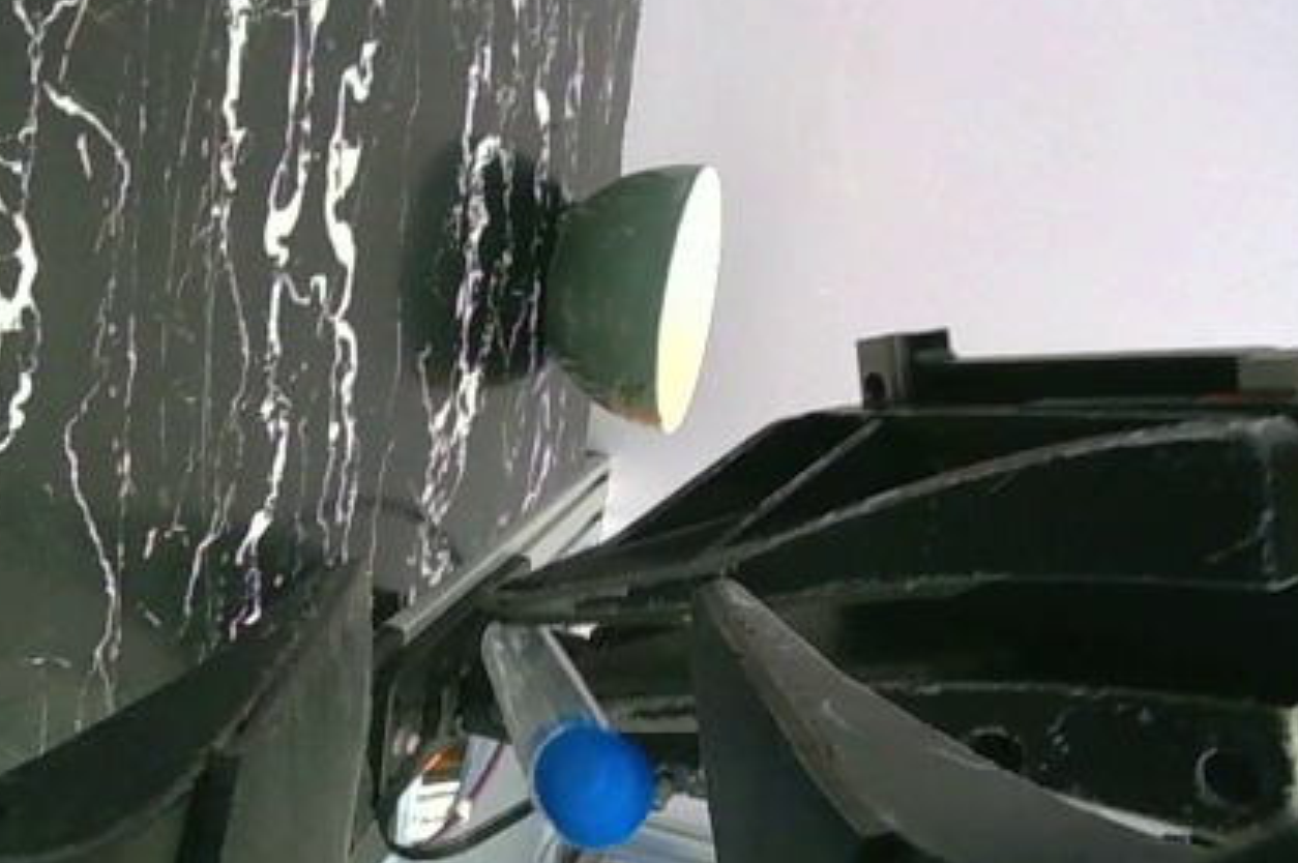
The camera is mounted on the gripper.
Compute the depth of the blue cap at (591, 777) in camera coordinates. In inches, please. 5 in
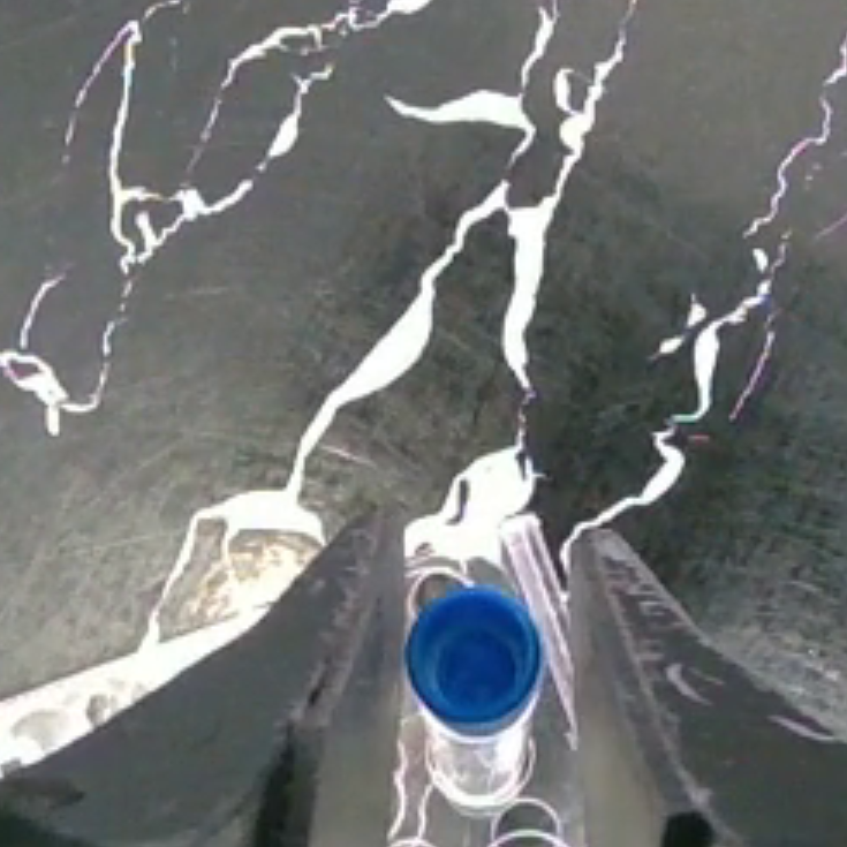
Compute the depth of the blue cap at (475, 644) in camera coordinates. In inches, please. 5 in
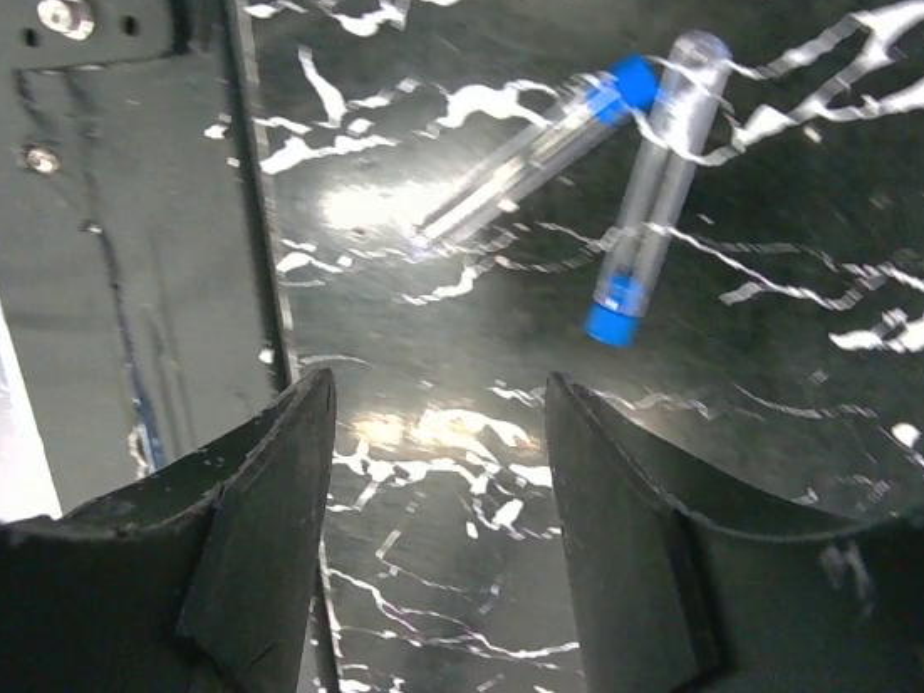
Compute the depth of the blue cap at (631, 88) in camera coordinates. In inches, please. 7 in
